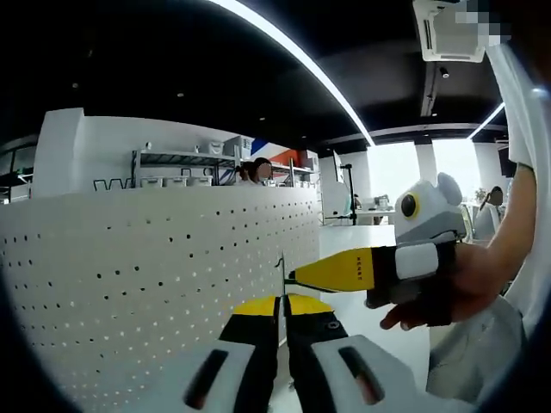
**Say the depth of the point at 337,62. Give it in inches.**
About 73.2 in.

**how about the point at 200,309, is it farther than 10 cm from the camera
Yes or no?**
Yes.

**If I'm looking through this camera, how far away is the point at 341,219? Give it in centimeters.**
About 238.2 cm.

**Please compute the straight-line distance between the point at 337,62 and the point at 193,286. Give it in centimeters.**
About 291.4 cm.

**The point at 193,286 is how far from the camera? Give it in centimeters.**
About 21.1 cm.

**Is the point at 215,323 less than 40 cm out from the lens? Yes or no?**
Yes.

